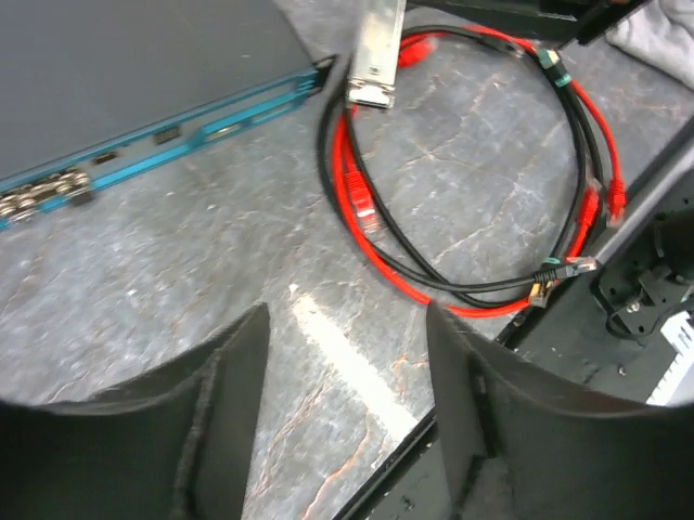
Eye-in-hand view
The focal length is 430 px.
Question: Tell me if the point at column 529, row 114 is farther away than the point at column 148, row 379. (Y/N)
Answer: Y

Question: whats closer to the camera the point at column 448, row 363 or the point at column 572, row 25
Answer: the point at column 448, row 363

Question: what's the real distance the point at column 148, row 379 to the point at column 529, row 114
Answer: 15.0 in

Question: What's the front-to-back distance from the point at column 249, row 144 to the point at column 592, row 377, relative to the camera?
Answer: 1.7 in

Question: Estimate the camera's range to the point at column 333, row 326.
Answer: 11.0 in

Question: Let me check the distance from the point at column 448, row 363 to the point at column 333, row 326.
Answer: 6.7 in

Question: Taking depth into account, what's the distance between the point at column 249, row 144 and the point at column 572, row 25?
Answer: 7.9 in

